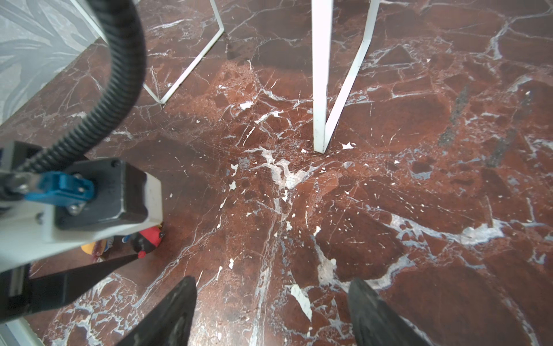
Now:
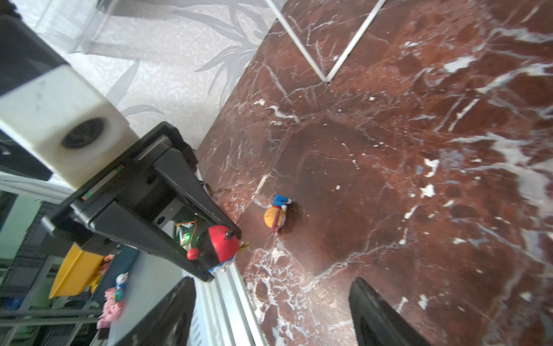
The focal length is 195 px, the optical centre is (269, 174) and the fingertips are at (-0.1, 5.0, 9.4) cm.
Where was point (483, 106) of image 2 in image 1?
[257, 131]
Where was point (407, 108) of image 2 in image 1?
[220, 130]
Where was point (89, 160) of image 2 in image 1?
out of view
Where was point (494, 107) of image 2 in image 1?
[261, 132]
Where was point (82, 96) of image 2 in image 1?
out of view
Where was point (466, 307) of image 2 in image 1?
[252, 254]
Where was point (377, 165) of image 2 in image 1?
[202, 172]
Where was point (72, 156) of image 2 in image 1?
out of view
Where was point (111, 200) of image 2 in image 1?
out of view
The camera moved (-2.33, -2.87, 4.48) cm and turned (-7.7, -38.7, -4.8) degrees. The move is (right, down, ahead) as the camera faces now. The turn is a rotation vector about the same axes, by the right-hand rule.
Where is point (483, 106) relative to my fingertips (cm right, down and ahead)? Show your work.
In image 1: (257, 131)
Lens distortion: small
Without the rotation = (257, 131) rotated by (7.7, 38.7, 4.8) degrees = (416, 93)
Shift in x = 416 - 483 = -67 px
Pixels from centre = 416 - 269 = 147 px
Depth = (focal length × move right - pixels from centre × move ahead) / shift = (195 × (-2.33) - 147 × 4.48) / (-67) = (-454.35 - 658.56) / (-67) = -1112.91 / (-67) = 16.6 cm
Right of the camera ≈ 18.3 cm
Down from the camera ≈ -5.4 cm
From the fingertips = (right, down, depth) - fingertips = (18.3, -5.4, 16.6) - (-0.1, 5.0, 9.4) = (18.4, -10.4, 7.2) cm
Between the fingers? no
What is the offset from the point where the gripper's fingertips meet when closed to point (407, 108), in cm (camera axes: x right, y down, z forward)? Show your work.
In image 1: (220, 130)
Lens distortion: small
Without the rotation = (220, 130) rotated by (7.7, 38.7, 4.8) degrees = (365, 98)
Shift in x = 365 - 407 = -42 px
Pixels from centre = 365 - 269 = 96 px
Depth = (focal length × move right - pixels from centre × move ahead) / shift = (195 × (-2.33) - 96 × 4.48) / (-42) = (-454.35 - 430.08) / (-42) = -884.43 / (-42) = 21.1 cm
Right of the camera ≈ 15.0 cm
Down from the camera ≈ -6.6 cm
From the fingertips = (right, down, depth) - fingertips = (15.0, -6.6, 21.1) - (-0.1, 5.0, 9.4) = (15.1, -11.6, 11.7) cm
Between the fingers? no
